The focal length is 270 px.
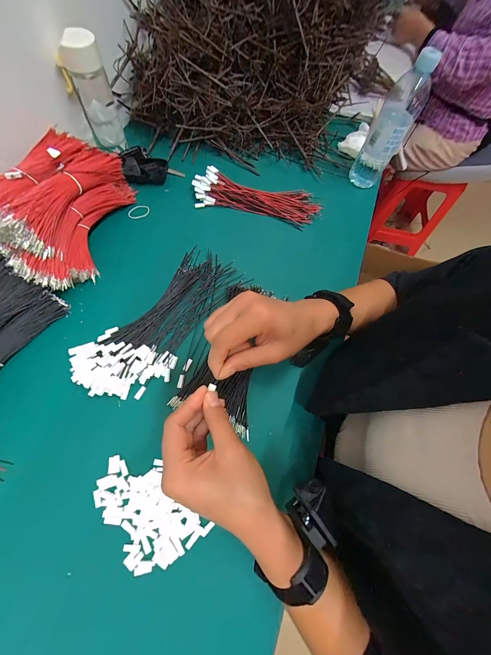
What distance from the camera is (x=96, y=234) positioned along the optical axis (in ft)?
1.568

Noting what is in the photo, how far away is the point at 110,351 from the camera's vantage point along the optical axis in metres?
0.390

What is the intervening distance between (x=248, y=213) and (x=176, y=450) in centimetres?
47.5

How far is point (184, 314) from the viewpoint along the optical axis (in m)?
0.438

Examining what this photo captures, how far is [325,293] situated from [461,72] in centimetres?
107.8

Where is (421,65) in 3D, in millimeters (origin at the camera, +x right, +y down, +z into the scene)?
(296, -440, 449)

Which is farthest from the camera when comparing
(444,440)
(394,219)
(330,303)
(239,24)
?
(394,219)

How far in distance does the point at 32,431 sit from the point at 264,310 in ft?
1.195

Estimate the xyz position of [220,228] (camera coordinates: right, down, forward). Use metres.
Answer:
(-0.052, -0.208, 0.560)

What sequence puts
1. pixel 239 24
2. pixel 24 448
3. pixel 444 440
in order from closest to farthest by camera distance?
pixel 444 440 → pixel 24 448 → pixel 239 24

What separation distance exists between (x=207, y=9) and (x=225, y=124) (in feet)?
0.648

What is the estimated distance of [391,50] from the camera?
0.975m

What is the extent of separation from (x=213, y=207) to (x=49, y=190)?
273 mm

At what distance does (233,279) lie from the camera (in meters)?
0.472

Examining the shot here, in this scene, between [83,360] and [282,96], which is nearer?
[83,360]

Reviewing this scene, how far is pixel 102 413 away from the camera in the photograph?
1.243ft

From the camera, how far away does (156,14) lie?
483 mm

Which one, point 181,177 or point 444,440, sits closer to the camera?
point 444,440

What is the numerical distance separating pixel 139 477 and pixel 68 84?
635mm

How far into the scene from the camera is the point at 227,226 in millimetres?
557

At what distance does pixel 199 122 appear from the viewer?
1.832 ft

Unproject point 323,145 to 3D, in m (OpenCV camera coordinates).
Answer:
(0.188, -0.434, 0.638)

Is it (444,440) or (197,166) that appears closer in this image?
(444,440)
